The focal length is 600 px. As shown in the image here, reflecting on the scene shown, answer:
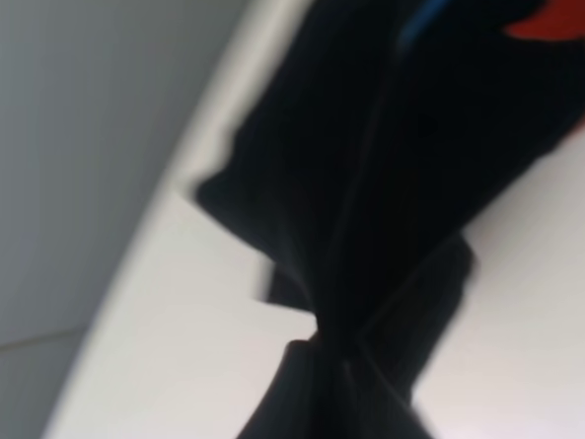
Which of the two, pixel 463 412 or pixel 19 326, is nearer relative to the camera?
pixel 463 412

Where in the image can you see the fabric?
(391, 177)

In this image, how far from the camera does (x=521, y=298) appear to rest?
305 mm

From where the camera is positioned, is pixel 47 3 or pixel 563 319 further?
pixel 47 3

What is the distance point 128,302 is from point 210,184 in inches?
4.20

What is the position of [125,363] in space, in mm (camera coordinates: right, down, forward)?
(-116, 101, 421)

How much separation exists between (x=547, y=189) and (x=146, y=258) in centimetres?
26.1

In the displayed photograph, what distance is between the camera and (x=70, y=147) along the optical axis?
1.558 feet

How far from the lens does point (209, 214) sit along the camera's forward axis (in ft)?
1.288

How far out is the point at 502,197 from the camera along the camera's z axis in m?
0.304

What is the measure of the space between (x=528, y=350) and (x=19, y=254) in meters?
0.386

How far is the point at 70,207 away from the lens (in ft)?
1.642

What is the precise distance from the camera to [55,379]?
0.571m

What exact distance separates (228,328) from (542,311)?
0.187 m

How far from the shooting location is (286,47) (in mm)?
369

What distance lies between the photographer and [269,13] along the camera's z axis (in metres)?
0.384

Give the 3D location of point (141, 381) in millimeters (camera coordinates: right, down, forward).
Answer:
(-103, 111, 414)
